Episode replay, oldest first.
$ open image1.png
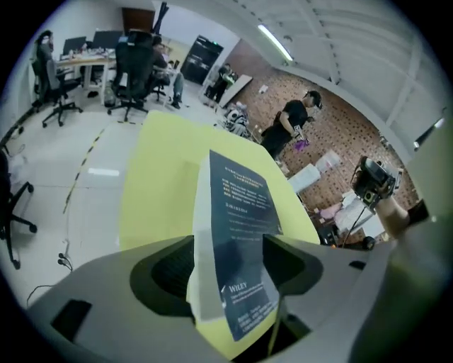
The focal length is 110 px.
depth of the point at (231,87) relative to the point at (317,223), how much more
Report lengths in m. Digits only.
1.85
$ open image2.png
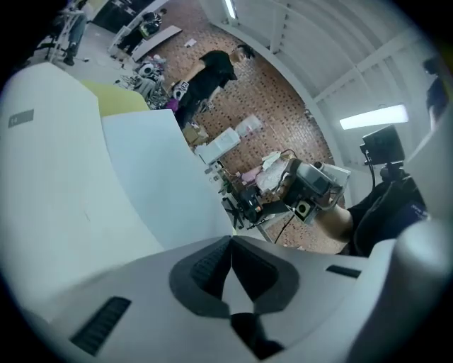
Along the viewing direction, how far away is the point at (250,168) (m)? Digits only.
2.34
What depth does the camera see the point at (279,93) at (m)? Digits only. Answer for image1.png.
2.49
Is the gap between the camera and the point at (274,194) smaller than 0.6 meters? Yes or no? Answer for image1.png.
Yes.
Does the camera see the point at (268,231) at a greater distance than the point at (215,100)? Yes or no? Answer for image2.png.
Yes.
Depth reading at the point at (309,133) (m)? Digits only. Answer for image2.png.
1.82
